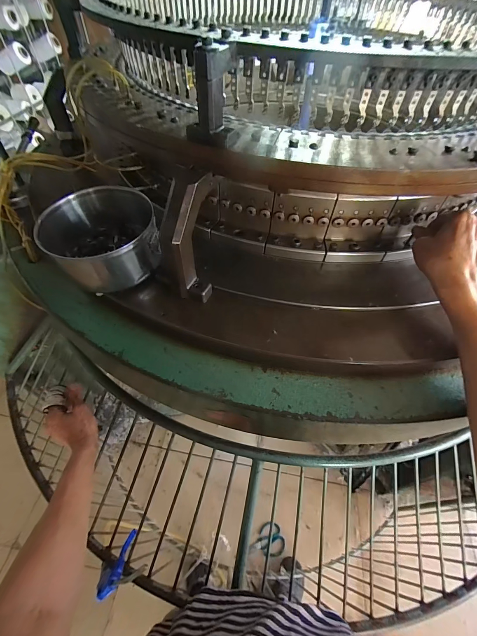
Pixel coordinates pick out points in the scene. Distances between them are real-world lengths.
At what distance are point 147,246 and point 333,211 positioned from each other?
26.7 cm

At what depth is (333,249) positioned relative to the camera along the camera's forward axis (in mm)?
434

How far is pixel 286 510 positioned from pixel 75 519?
1253 millimetres

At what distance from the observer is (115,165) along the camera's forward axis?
600mm

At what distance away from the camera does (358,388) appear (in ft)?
1.15

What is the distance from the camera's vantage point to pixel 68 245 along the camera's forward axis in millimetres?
420

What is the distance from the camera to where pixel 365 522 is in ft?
4.32

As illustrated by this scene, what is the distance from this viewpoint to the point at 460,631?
106.8cm

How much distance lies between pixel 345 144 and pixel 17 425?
0.91 meters

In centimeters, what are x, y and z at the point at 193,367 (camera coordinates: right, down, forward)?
(-5.9, 6.4, 36.5)

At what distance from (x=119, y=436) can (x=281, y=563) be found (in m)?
0.96

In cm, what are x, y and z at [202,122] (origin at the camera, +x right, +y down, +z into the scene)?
(-3.9, -20.9, 30.1)

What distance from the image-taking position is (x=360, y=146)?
1.096ft

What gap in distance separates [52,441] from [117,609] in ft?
3.21

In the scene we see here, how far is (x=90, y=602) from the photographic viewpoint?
105.7 centimetres

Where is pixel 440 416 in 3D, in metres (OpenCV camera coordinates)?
(0.240, 0.117, 0.335)

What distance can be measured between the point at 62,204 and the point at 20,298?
38.3cm

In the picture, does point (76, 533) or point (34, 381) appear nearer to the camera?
point (76, 533)

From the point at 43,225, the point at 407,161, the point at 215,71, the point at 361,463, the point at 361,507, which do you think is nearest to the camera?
the point at 215,71

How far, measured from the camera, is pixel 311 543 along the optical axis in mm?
1326

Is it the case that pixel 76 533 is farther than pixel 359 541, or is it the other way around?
pixel 359 541

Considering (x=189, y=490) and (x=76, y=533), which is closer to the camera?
(x=76, y=533)

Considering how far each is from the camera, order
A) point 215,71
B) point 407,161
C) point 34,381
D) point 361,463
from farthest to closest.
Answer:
point 34,381 > point 361,463 > point 407,161 > point 215,71
